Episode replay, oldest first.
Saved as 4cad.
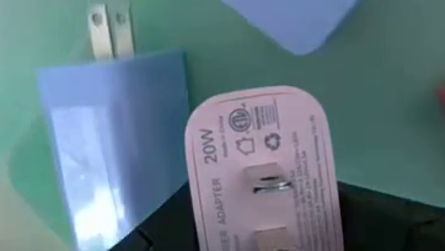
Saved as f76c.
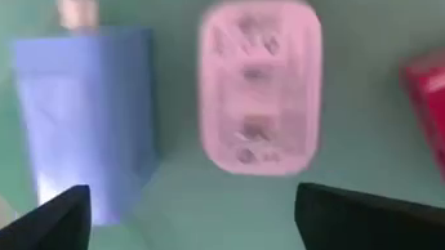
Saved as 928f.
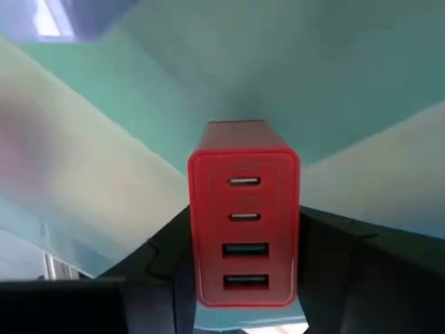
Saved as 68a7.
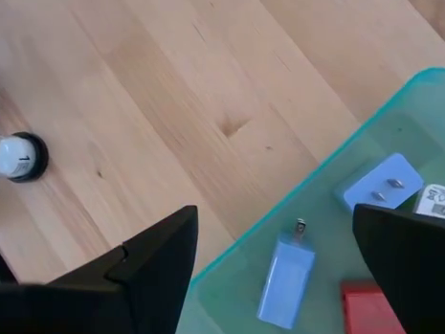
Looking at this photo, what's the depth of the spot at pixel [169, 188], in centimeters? Approx. 27.7 cm
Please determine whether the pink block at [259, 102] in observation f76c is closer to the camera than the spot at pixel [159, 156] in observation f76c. Yes
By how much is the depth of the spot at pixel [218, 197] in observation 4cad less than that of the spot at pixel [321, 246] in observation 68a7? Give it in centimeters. 16.7 cm
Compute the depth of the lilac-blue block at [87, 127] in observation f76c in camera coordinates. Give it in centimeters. Approx. 11.2 cm
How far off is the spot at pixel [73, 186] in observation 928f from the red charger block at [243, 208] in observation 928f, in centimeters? Approx. 16.8 cm
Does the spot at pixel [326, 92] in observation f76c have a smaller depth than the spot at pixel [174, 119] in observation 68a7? Yes
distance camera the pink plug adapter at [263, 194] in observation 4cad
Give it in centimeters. Approx. 8.1 cm
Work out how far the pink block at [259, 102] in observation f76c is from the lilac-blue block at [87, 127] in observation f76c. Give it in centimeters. Approx. 4.8 cm
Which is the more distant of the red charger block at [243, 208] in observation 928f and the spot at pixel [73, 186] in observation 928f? The spot at pixel [73, 186] in observation 928f
